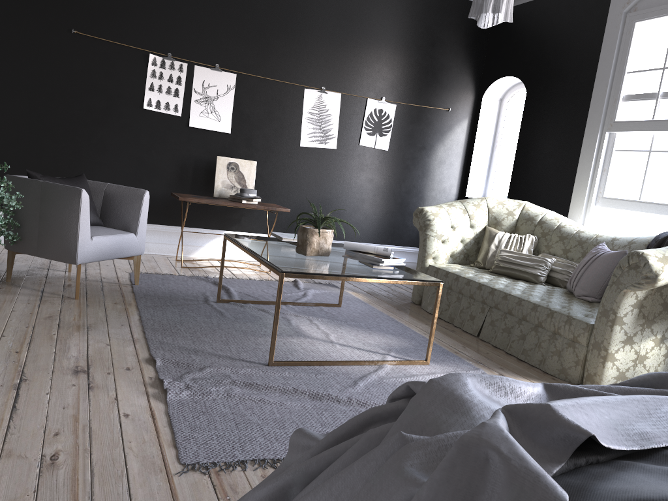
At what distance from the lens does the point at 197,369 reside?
310 centimetres

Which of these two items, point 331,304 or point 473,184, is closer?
point 331,304

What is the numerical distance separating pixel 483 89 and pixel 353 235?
2582 millimetres

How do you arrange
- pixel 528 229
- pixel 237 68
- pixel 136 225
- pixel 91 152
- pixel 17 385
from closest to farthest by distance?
pixel 17 385 < pixel 136 225 < pixel 528 229 < pixel 91 152 < pixel 237 68

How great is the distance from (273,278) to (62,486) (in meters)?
4.07

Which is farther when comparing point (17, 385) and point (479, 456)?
point (17, 385)

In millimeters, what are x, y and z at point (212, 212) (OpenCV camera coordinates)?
(-1372, -556, 6558)

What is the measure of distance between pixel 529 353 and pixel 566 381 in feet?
1.21

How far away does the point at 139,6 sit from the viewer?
586 cm

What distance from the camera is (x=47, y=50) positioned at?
18.4ft

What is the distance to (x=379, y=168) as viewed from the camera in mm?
7271

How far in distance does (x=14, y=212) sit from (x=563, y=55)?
5605 mm

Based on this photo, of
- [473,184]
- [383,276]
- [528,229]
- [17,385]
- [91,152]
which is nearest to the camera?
[17,385]

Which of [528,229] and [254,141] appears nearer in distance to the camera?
[528,229]

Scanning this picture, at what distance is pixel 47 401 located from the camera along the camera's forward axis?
2512 millimetres

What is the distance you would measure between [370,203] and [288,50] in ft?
6.76

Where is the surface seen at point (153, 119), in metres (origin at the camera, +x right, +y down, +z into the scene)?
(-1.91, -1.51, 6.12)

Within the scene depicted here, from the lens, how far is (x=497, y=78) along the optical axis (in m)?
7.31

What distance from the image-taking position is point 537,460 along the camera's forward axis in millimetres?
993

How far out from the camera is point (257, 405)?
109 inches

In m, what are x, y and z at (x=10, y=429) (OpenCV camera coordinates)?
(-1.25, 0.65, 2.23)

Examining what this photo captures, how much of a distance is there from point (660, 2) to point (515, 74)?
77.7 inches

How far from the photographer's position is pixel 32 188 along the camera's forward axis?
13.6 ft
